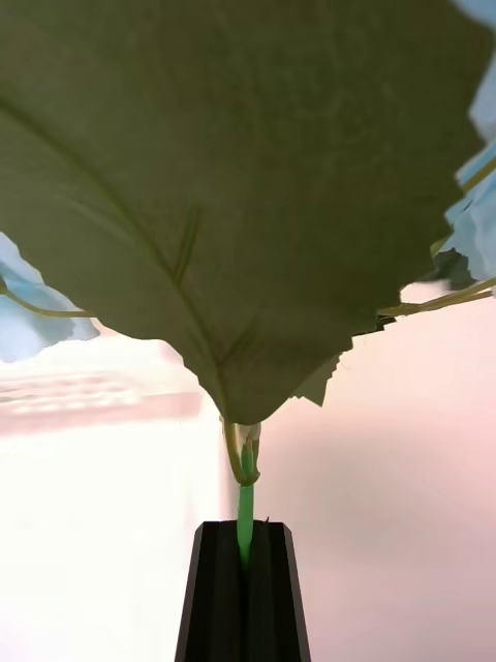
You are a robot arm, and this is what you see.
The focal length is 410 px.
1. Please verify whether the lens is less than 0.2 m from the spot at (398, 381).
nope
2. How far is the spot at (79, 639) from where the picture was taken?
0.327 m
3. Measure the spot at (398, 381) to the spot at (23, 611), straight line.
0.375 m
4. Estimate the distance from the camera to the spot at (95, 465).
0.358 m
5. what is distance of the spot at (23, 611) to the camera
0.335 m
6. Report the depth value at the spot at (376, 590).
0.324 m
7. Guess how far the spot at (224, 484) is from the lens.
0.347 m
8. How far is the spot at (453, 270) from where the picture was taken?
0.373 m
